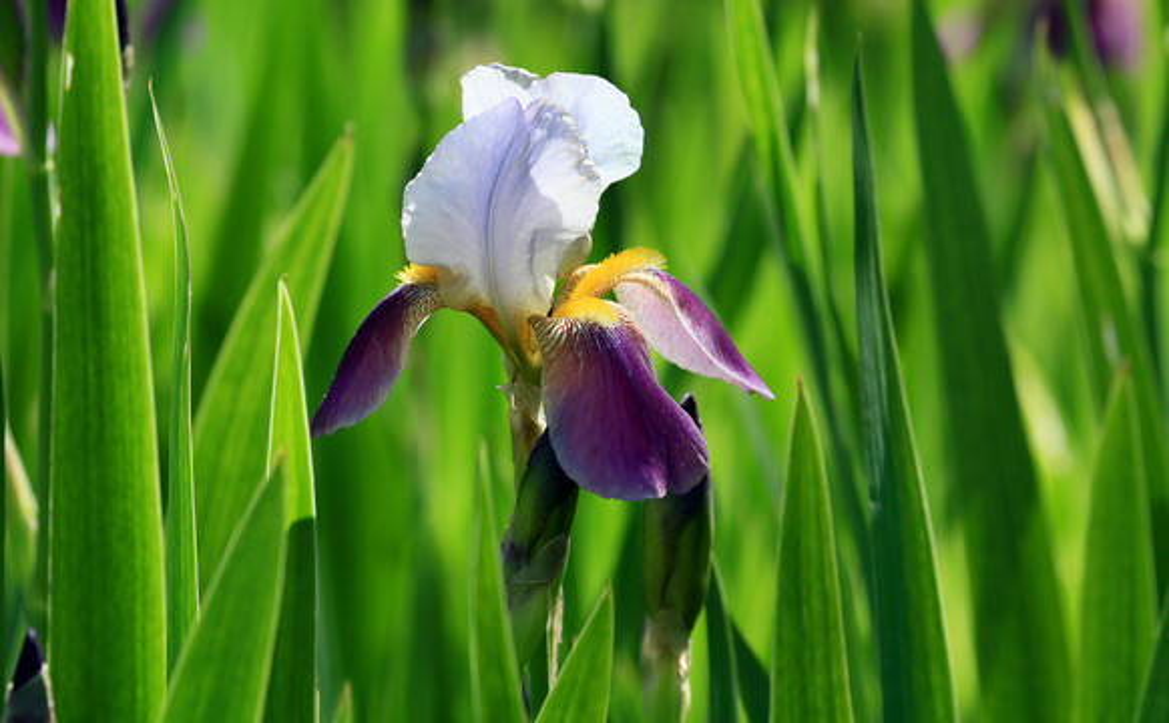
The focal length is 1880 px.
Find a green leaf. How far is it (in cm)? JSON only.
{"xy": [179, 436], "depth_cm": 41.2}
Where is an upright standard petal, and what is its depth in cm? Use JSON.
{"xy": [505, 209], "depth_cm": 41.6}
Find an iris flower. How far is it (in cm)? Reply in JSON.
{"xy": [517, 266], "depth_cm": 42.0}
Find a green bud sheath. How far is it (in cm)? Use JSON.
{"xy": [537, 547], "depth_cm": 40.6}
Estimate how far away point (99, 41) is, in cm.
40.6
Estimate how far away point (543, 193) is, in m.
0.412
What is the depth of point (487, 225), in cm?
41.9
